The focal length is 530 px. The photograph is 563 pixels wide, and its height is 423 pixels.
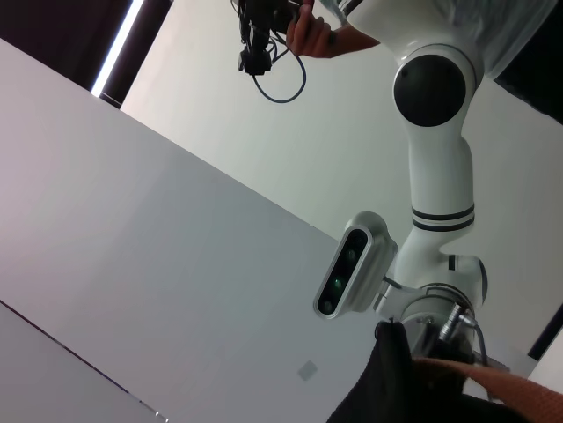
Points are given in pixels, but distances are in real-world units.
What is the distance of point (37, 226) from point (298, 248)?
1.436 feet

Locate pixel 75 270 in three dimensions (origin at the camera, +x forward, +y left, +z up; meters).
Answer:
(0.888, 0.330, -0.092)

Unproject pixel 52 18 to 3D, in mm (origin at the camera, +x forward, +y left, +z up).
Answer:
(1717, 708, 619)

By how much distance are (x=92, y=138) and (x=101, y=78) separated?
2.854ft

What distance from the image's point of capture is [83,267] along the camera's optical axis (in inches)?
34.93

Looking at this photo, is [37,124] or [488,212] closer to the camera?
[37,124]

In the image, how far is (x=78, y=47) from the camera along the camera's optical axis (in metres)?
1.714

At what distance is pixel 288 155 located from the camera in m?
1.504

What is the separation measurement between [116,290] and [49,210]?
178 millimetres

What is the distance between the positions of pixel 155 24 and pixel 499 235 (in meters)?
1.196

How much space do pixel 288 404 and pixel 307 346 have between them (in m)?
0.092

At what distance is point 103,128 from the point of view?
2.991ft

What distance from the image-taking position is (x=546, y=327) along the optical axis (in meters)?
1.468

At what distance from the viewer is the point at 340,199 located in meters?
1.473

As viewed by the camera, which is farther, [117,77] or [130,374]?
[117,77]

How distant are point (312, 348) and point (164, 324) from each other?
0.241m

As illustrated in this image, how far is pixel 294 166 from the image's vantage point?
1.496 meters

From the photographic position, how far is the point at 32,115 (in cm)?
92.3

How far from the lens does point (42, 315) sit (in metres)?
0.882

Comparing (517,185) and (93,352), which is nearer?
(93,352)

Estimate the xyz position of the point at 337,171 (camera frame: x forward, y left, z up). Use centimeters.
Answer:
(149.4, -17.2, 11.9)
